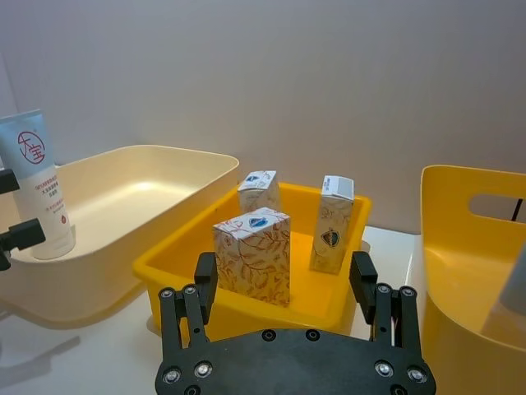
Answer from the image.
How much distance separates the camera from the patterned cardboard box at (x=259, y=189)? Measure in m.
0.351
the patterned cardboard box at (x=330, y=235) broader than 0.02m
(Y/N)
Y.
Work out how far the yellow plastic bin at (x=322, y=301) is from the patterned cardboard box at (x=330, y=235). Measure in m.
0.070
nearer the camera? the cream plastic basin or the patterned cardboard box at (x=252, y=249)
patterned cardboard box
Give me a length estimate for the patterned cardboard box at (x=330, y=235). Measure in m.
0.112
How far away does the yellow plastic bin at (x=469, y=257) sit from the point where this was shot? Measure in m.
0.409
